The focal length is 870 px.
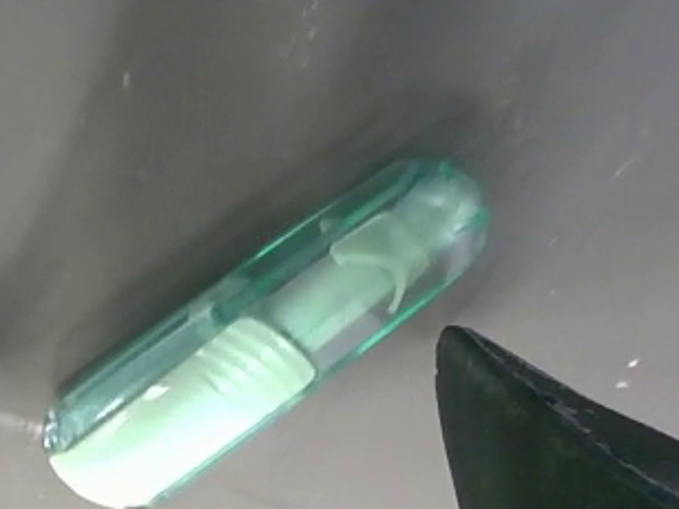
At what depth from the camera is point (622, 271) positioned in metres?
0.159

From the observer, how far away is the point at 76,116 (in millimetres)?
124

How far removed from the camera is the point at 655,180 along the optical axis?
0.490 ft

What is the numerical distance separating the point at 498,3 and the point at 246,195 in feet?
0.154

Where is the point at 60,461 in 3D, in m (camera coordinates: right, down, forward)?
(-0.048, 0.036, 0.145)

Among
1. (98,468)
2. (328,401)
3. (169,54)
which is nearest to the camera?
(169,54)

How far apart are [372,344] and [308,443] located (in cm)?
3.5

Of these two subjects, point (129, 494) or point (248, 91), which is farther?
point (129, 494)

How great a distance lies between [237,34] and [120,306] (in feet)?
0.169

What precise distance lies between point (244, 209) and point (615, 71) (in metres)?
0.060

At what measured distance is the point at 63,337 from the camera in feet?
0.480

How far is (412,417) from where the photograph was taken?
0.171 m

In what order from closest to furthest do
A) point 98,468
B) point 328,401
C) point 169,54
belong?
point 169,54 < point 98,468 < point 328,401

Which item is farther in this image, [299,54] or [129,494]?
[129,494]

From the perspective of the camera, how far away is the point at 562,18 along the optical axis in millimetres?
130

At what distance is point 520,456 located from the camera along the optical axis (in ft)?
0.373

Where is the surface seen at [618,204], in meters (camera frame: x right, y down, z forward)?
(0.046, -0.008, 0.151)

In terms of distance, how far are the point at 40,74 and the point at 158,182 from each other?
0.025 meters

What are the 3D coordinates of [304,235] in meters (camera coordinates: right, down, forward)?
(-0.006, -0.003, 0.140)

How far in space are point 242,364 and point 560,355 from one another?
0.209ft

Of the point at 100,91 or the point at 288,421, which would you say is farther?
the point at 288,421

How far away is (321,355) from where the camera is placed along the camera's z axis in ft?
0.465

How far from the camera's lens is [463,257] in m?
0.139
